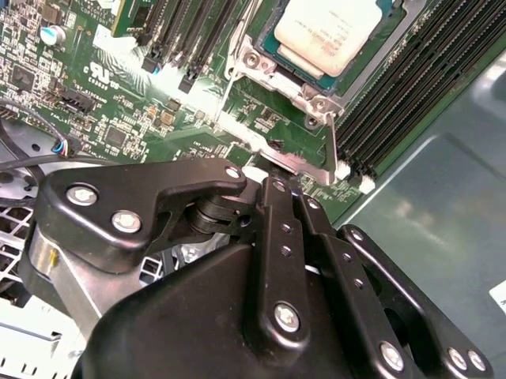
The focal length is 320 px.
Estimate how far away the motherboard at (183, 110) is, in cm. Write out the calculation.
True size ≈ 24.6 cm
Edges: (34, 110), (442, 110)
Apparent size = 442 - 34 = 408 px
Distance = focal length × true size / apparent size = 320 × 24.6 / 408 = 19.3 cm
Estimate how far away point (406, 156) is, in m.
0.198
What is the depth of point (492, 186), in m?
0.142
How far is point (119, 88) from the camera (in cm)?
18.2
